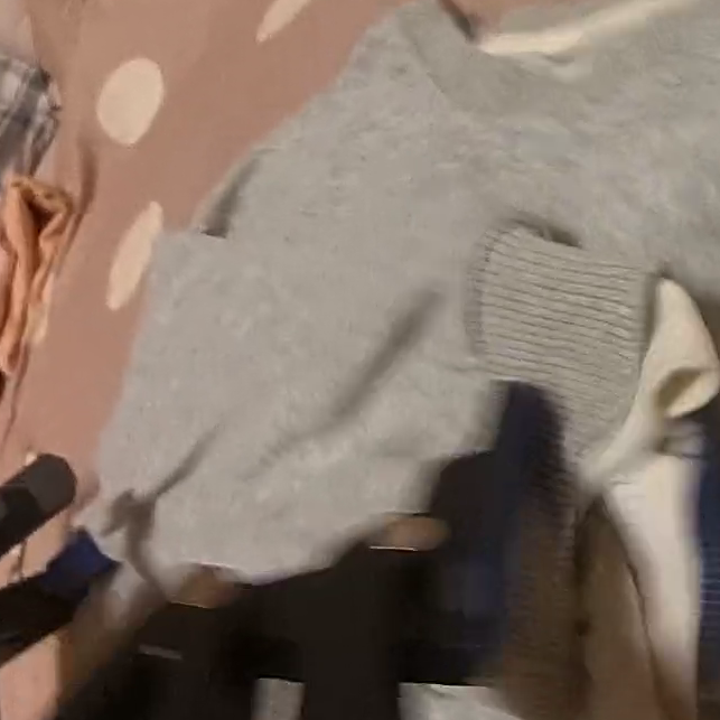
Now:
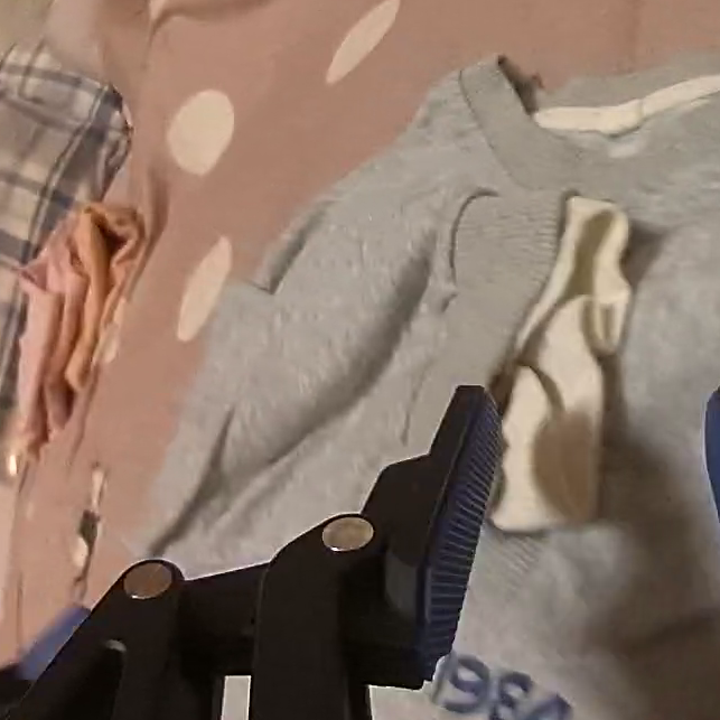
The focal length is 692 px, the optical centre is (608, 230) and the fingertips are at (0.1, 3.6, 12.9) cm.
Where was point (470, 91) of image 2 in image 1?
[410, 24]
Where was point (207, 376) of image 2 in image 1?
[151, 333]
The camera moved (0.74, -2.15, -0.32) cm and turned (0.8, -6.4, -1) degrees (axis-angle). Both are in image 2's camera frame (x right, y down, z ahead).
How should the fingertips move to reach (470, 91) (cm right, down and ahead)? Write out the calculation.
In image 1: (410, 24)
Lens distortion: too large to triangulate
Depth: about 25.5 cm
Right of the camera: about -5.2 cm
Down from the camera: about -5.3 cm
Offset = (right, down, depth) - fingertips = (-5.2, -5.3, 25.5) - (0.1, 3.6, 12.9) = (-5.3, -8.9, 12.6) cm
Between the fingers? no
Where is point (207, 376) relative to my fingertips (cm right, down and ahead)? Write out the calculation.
In image 1: (151, 333)
Lens distortion: too large to triangulate
Depth: about 27.5 cm
Right of the camera: about -18.4 cm
Down from the camera: about 6.7 cm
Offset = (right, down, depth) - fingertips = (-18.4, 6.7, 27.5) - (0.1, 3.6, 12.9) = (-18.5, 3.1, 14.6) cm
Between the fingers? no
